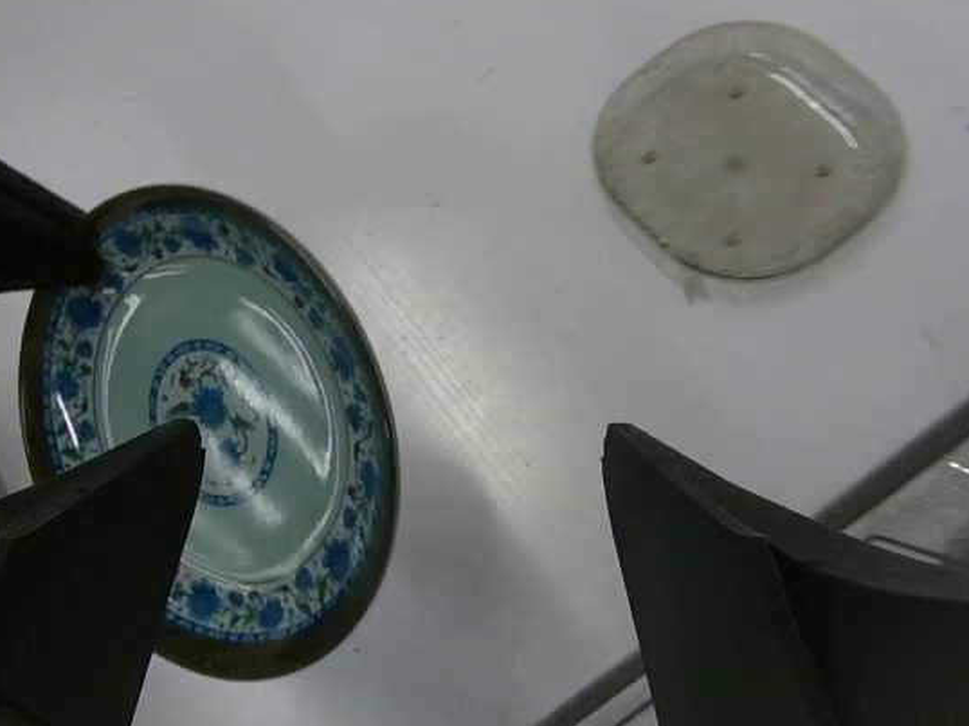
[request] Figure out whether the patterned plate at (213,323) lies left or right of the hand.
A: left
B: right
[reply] A
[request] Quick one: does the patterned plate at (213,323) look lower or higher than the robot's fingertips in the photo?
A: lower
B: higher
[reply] B
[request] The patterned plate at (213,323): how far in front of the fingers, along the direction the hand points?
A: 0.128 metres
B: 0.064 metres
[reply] B
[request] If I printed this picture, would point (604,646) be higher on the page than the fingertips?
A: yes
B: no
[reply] B
